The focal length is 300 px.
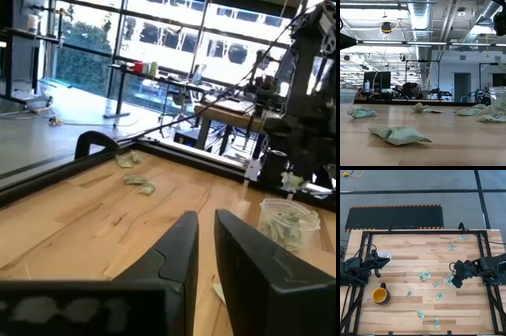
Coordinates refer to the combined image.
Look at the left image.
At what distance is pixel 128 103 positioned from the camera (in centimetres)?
422.2

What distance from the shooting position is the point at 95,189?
0.548 metres

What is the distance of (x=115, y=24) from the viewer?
4.041 meters

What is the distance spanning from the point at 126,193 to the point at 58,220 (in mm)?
152

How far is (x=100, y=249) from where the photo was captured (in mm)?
393

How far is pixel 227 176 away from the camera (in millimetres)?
765

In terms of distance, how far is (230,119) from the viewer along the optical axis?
1.843 metres

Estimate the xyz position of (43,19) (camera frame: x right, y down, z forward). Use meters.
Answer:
(-1.663, -1.991, 4.112)

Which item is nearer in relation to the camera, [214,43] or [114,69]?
[214,43]

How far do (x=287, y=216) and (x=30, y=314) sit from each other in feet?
1.717

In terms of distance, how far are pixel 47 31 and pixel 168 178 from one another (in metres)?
4.273

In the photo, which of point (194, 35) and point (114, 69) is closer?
point (194, 35)

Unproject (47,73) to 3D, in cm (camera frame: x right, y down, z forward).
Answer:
(-175.1, -137.5, 446.8)

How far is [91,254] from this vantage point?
381mm

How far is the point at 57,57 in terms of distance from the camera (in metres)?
4.396

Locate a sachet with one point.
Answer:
(292, 182)

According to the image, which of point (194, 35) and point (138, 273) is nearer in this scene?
point (138, 273)

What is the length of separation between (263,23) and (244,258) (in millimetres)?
4202
